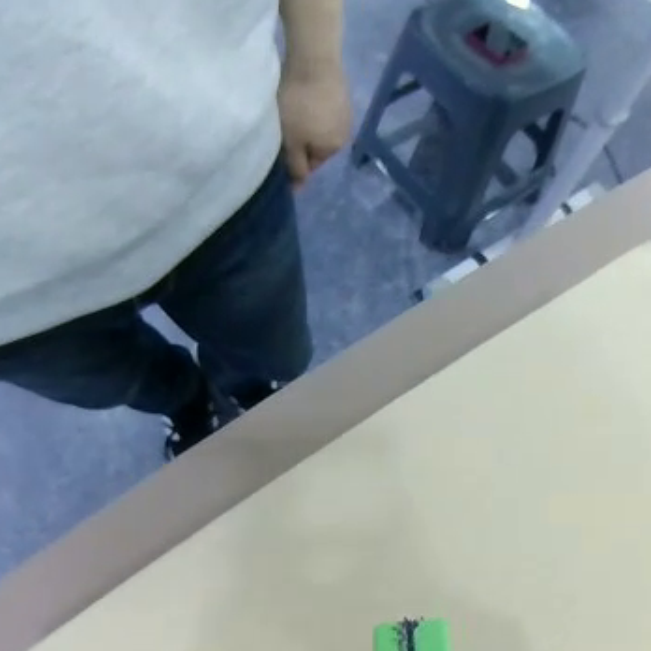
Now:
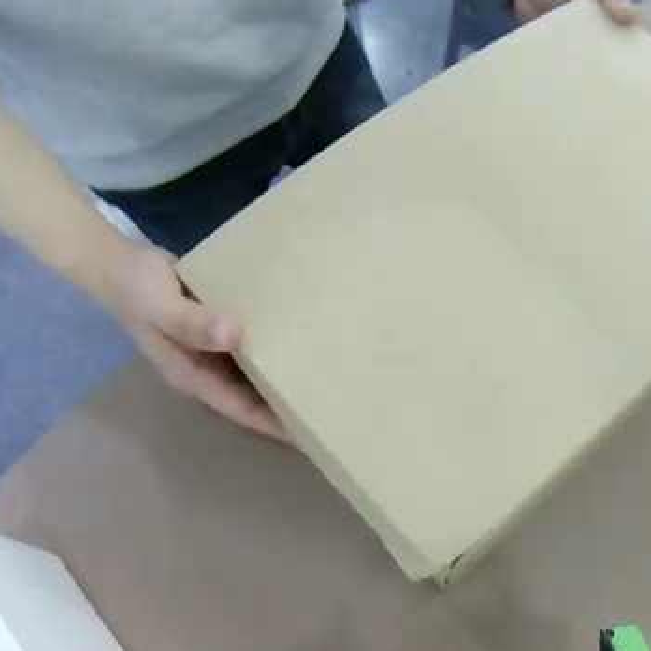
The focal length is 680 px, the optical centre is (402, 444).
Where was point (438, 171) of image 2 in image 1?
[359, 613]
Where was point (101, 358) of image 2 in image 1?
out of view
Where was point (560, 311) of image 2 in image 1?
out of view
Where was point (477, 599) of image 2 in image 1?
out of view
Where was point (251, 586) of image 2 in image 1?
out of view
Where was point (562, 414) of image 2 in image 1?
out of view
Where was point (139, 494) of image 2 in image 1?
out of view
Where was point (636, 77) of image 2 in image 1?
out of view
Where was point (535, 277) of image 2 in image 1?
out of view
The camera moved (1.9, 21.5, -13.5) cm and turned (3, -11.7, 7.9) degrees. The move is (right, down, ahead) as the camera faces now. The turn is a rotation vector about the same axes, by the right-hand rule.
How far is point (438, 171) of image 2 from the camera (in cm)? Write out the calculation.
In image 1: (359, 613)
Lens distortion: too large to triangulate
Depth by eye ≈ 35.0 cm
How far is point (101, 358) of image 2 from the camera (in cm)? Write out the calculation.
In image 1: out of view, so can't triangulate
Depth by eye ≈ 151.6 cm
